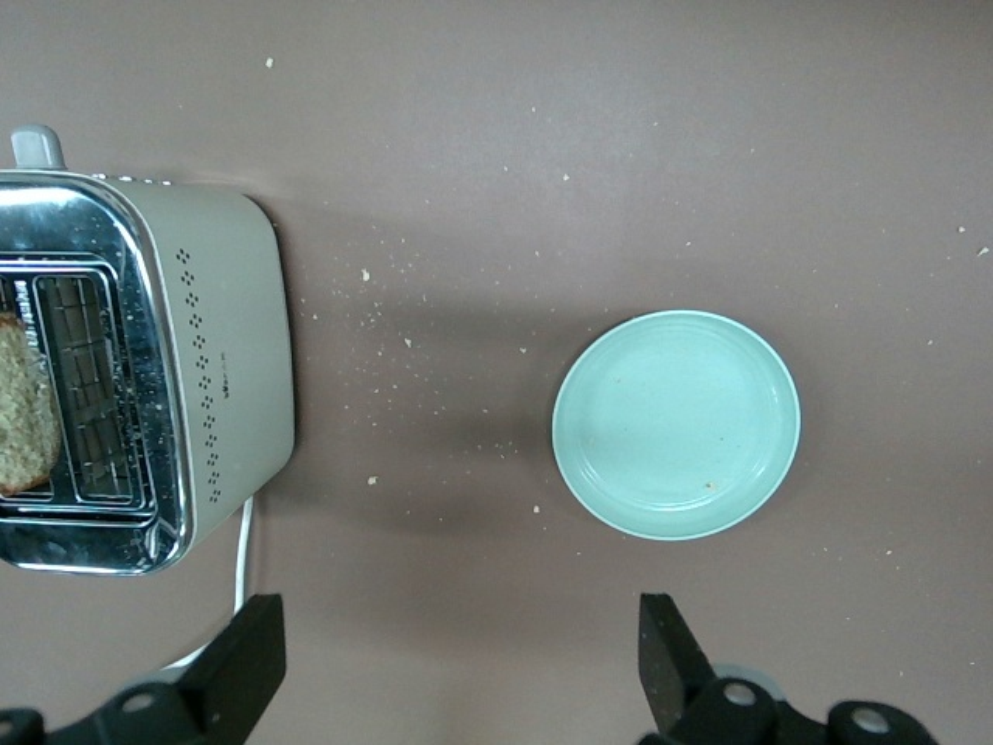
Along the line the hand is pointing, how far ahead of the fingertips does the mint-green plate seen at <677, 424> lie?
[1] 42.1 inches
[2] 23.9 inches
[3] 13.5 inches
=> [3] 13.5 inches
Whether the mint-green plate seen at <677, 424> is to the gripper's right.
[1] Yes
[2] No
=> [1] Yes
